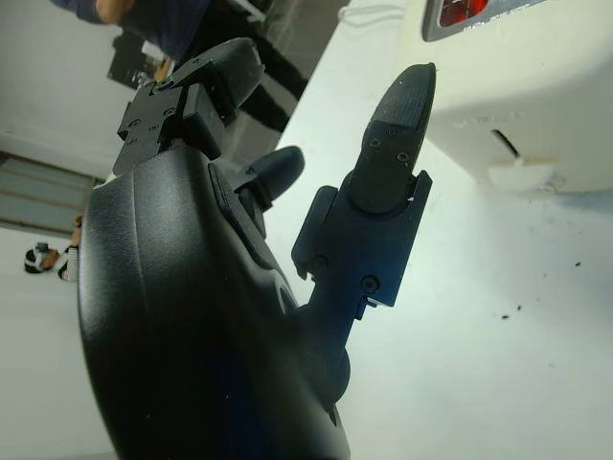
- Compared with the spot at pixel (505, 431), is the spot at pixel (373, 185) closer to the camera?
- yes
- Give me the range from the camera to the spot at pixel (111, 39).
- It's about 261 centimeters away.
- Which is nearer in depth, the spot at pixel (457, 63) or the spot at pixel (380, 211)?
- The spot at pixel (380, 211), by the look of it.
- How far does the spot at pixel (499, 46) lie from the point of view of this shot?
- 15 centimeters from the camera.
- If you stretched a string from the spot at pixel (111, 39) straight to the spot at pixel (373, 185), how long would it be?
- 351 centimeters
